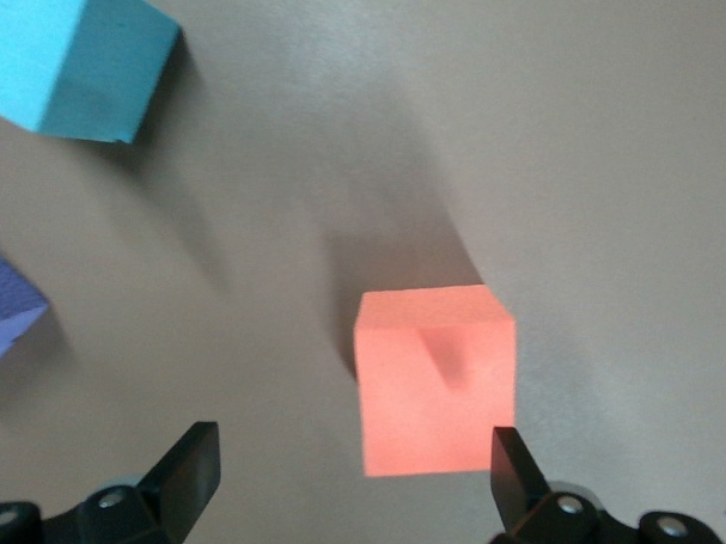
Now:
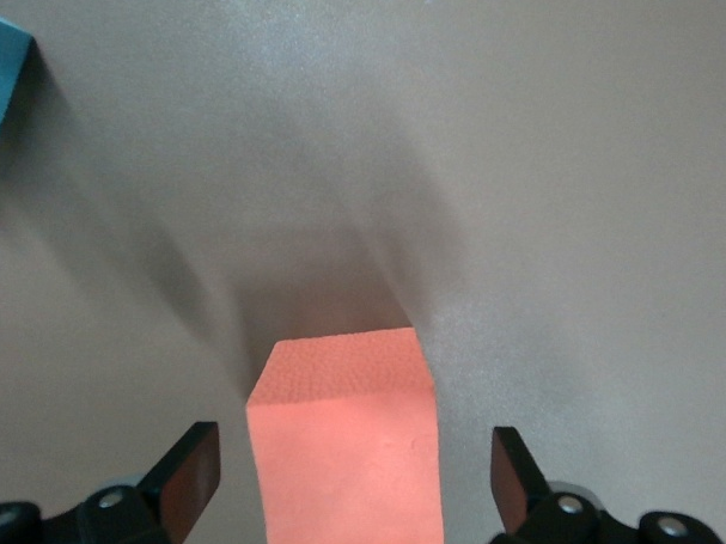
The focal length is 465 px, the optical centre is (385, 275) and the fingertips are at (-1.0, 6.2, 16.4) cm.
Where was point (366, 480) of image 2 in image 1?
[452, 401]
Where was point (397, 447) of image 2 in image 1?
[479, 374]
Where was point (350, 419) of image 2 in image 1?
[441, 346]
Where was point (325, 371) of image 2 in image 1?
[415, 310]
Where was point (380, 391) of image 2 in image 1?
[467, 323]
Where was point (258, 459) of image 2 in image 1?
[361, 377]
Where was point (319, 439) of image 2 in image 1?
[413, 362]
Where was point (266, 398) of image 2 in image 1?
[370, 325]
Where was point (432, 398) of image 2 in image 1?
[511, 332]
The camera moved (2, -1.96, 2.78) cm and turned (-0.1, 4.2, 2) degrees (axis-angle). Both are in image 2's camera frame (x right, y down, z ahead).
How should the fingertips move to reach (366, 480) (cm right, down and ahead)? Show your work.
Match in image 1: (452, 401)
Lens distortion: small
With the camera's turn undone = (452, 401) rotated by (0.1, -4.2, -2) degrees = (422, 397)
Disparity in y = 397 - 480 = -83 px
Pixels from centre = 397 - 275 = 122 px
Depth = (focal length · move down - pixels from centre · move ahead) / disparity = (465 · (-1.96) - 122 · 2.78) / (-83) = (-911.4 - 339.16) / (-83) = -1250.56 / (-83) = 15.1 cm
Right of the camera = (x - centre x) · depth / focal length = (366 - 385) · 15.1 / 465 = -0.6 cm
Down from the camera = (y - centre y) · depth / focal length = (480 - 275) · 15.1 / 465 = 6.7 cm
From the fingertips = (right, down, depth) - fingertips = (-0.6, 6.7, 15.1) - (-1.0, 6.2, 16.4) = (0.4, 0.5, -1.3) cm
Is that point where the fingertips would close? yes
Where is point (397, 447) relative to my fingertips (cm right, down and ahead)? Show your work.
Match in image 1: (479, 374)
Lens distortion: small
With the camera's turn undone = (479, 374) rotated by (0.1, -4.2, -2) degrees = (447, 369)
Disparity in y = 369 - 447 = -78 px
Pixels from centre = 369 - 275 = 94 px
Depth = (focal length · move down - pixels from centre · move ahead) / disparity = (465 · (-1.96) - 94 · 2.78) / (-78) = (-911.4 - 261.32) / (-78) = -1172.72 / (-78) = 15.0 cm
Right of the camera = (x - centre x) · depth / focal length = (397 - 385) · 15.0 / 465 = 0.4 cm
Down from the camera = (y - centre y) · depth / focal length = (447 - 275) · 15.0 / 465 = 5.5 cm
From the fingertips = (right, down, depth) - fingertips = (0.4, 5.5, 15.0) - (-1.0, 6.2, 16.4) = (1.4, -0.7, -1.4) cm
Is that point where the fingertips would close? yes
